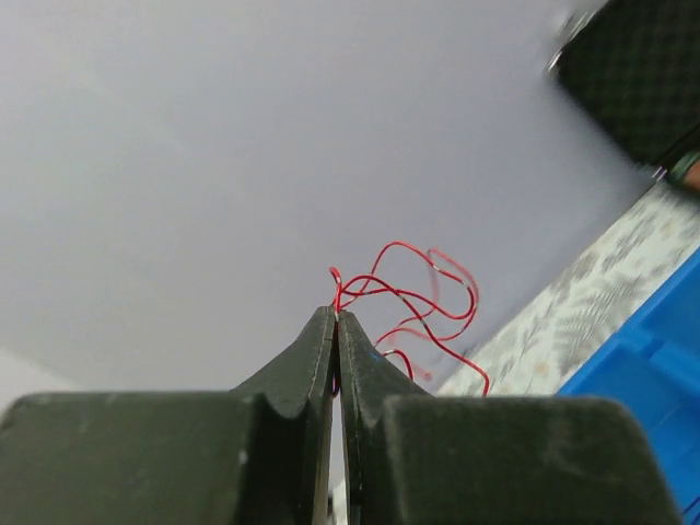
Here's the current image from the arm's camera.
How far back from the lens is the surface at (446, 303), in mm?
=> About 665 millimetres
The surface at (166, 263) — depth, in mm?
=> About 597 millimetres
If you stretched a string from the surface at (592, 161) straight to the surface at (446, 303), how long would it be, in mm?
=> About 291 millimetres
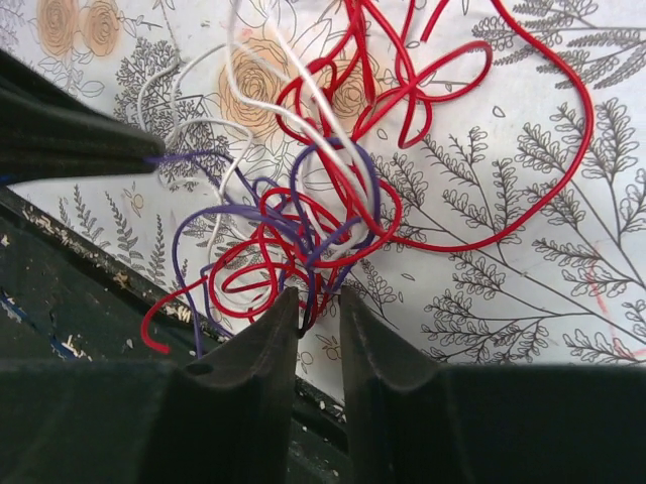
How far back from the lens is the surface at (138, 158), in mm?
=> About 138 millimetres
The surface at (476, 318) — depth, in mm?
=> About 131 millimetres
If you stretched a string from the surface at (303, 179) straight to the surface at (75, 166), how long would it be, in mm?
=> About 77 millimetres
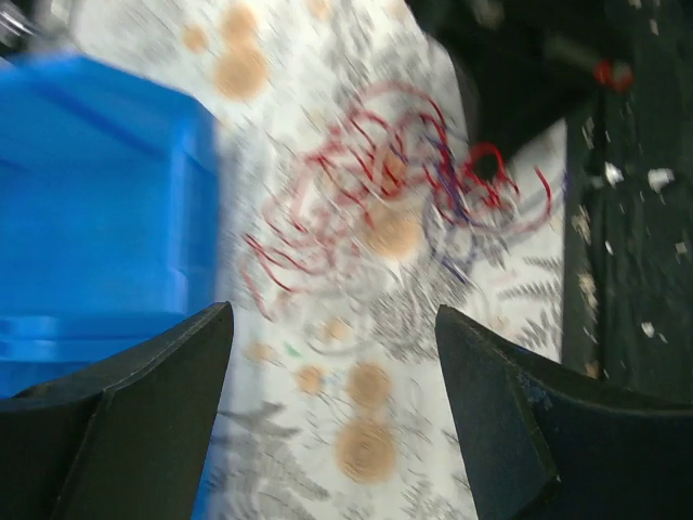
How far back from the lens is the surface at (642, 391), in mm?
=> About 248 millimetres
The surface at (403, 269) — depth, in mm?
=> About 283 millimetres
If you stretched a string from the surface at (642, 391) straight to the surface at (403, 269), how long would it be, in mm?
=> About 158 millimetres
